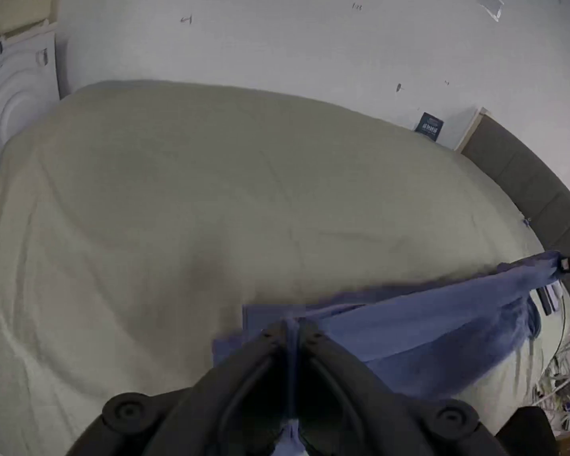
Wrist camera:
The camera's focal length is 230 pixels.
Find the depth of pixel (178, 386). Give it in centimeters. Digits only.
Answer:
14.9
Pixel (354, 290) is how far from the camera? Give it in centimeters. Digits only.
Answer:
26.3
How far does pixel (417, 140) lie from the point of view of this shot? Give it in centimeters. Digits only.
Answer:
85.9
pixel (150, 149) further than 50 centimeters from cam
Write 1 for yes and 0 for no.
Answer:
0
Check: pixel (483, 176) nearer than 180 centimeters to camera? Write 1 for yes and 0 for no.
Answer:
1
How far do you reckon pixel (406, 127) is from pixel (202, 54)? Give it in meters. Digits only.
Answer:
1.056
